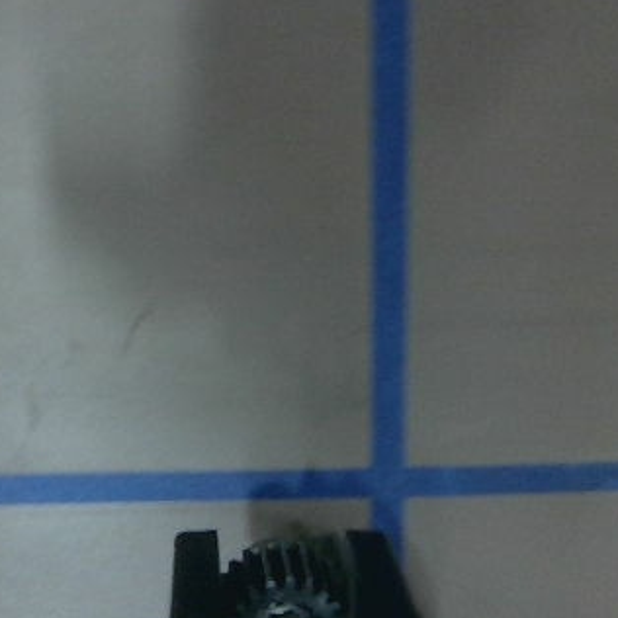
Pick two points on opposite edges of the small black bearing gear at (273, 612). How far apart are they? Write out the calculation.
Real size: about 1.7 cm
Endpoints: (229, 612), (345, 612)
Size in pixels = 345 - 229 = 116 px
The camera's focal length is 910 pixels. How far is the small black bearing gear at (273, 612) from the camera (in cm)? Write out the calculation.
Distance = focal length * real size / size in pixels = 910 * 1.7 / 116 = 13.3 cm
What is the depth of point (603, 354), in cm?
24.1
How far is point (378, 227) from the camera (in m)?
0.227
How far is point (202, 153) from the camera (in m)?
0.218
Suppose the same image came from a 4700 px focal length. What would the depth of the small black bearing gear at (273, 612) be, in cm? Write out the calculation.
Distance = focal length * real size / size in pixels = 4700 * 1.7 / 116 = 68.9 cm
